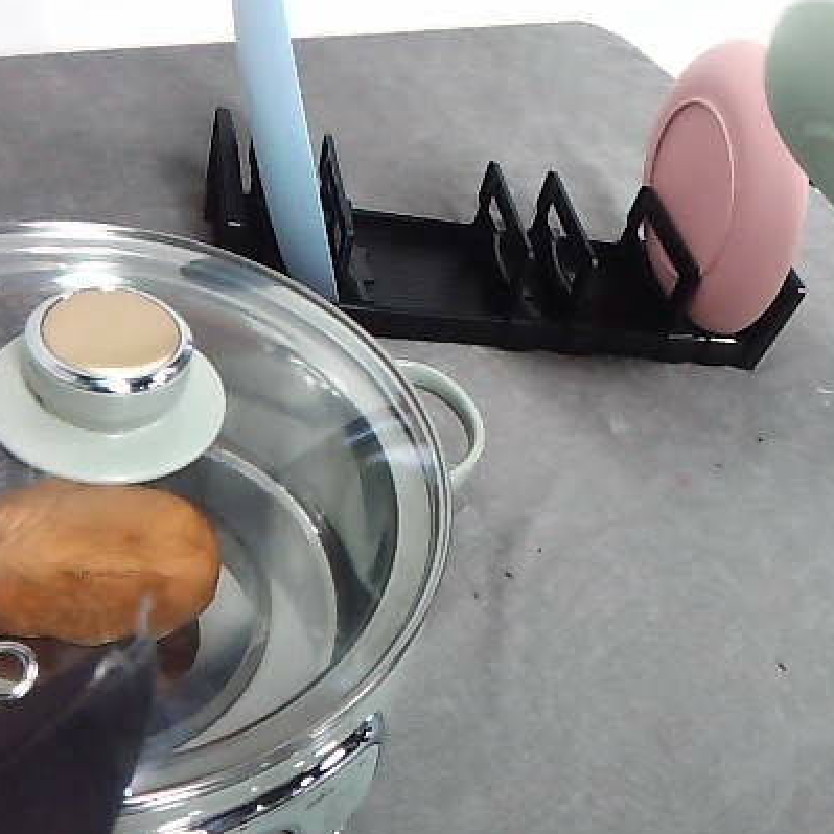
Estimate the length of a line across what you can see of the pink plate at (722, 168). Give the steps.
Physical size ≈ 17.7 cm
Opposite edges: (690, 68), (767, 307)
Size in pixels = √((767 − 690)² + (307 − 68)²) = 251 px
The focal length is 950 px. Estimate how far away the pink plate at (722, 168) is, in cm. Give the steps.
Depth = focal length × physical size ÷ size in pixels = 950 × 17.7 ÷ 251 = 67.0 cm
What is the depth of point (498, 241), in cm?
69.0
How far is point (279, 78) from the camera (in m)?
0.470
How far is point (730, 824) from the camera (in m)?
0.461
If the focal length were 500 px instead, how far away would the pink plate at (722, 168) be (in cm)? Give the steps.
Depth = focal length × physical size ÷ size in pixels = 500 × 17.7 ÷ 251 = 35.3 cm
